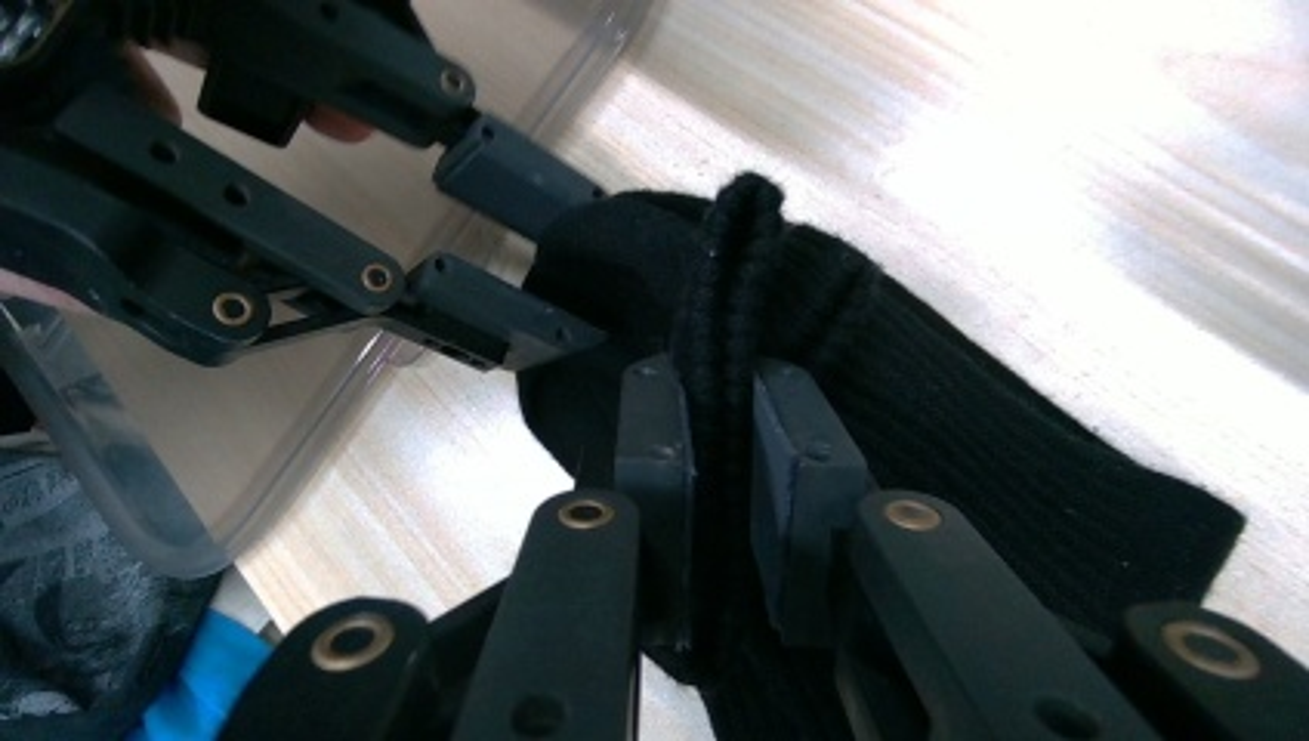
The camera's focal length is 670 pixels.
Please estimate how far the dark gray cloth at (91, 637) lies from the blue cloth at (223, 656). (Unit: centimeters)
4.1 cm.
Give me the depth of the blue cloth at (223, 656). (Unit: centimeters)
20.7 cm.
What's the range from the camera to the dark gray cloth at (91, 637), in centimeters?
20.7 cm.
